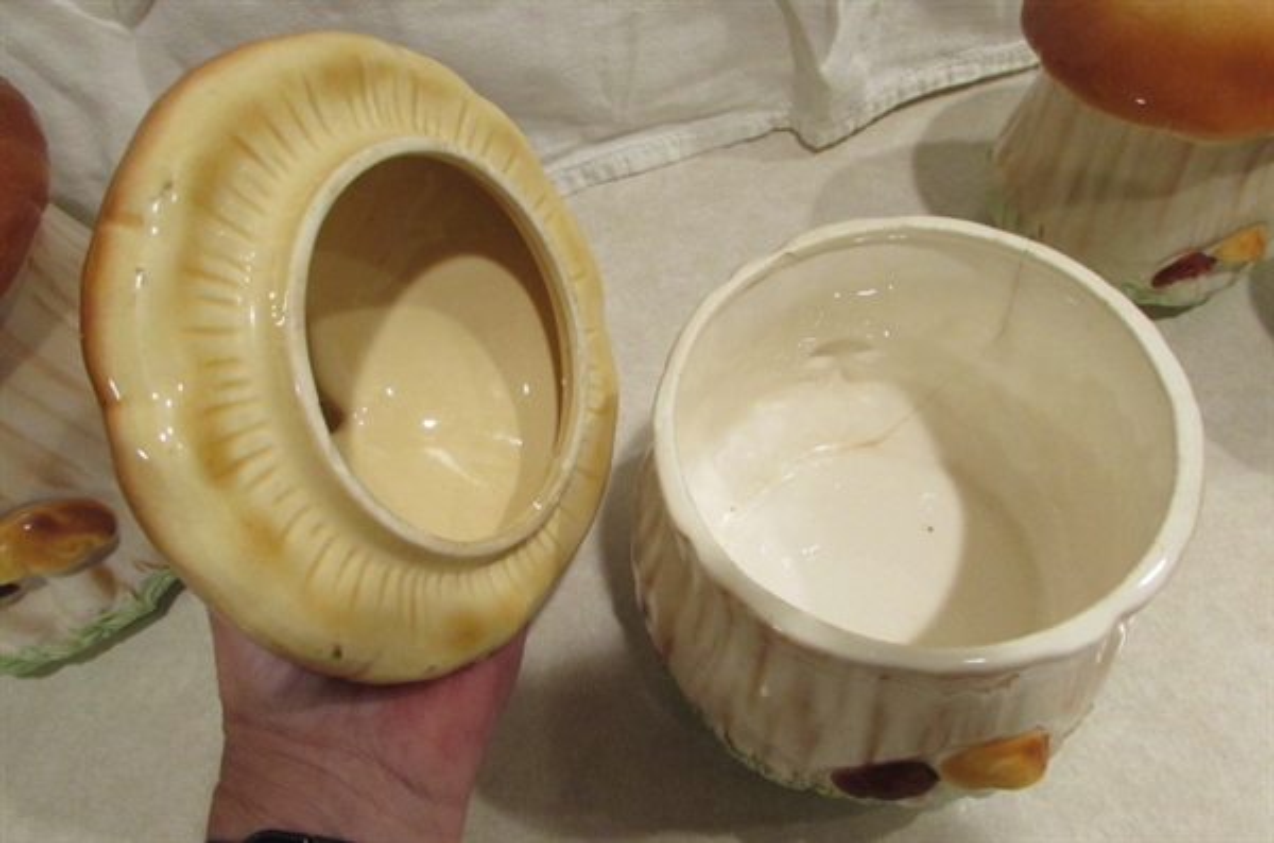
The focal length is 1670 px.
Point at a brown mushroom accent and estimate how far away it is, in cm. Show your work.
Position in the image: (999, 763)
Endpoints: (941, 776), (1047, 752)
Apparent size = √((1047 − 941)² + (776 − 752)²) = 109 px
Physical size ≈ 2.6 cm
Distance from the camera = focal length × physical size ÷ apparent size = 1670 × 2.6 ÷ 109 = 39.8 cm
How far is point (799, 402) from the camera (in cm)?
52.1
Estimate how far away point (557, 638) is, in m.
0.526
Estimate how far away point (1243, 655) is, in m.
0.508
